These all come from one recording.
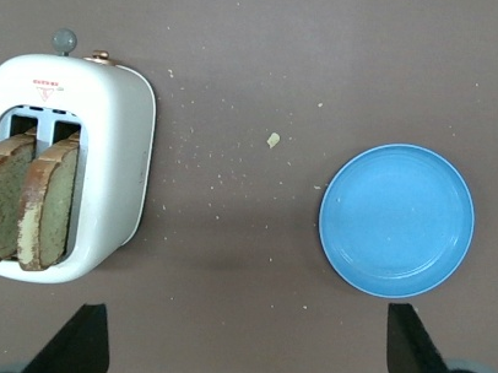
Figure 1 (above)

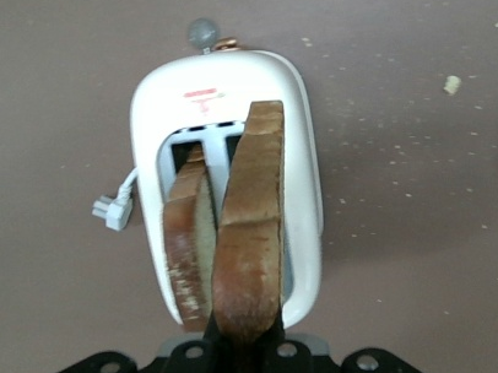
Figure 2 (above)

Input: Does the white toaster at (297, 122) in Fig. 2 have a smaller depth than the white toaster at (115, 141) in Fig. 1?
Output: yes
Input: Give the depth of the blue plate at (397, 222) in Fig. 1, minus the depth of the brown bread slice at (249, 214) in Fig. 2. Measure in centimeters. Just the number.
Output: 48.6
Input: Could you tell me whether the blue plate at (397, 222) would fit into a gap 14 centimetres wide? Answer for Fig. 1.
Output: no
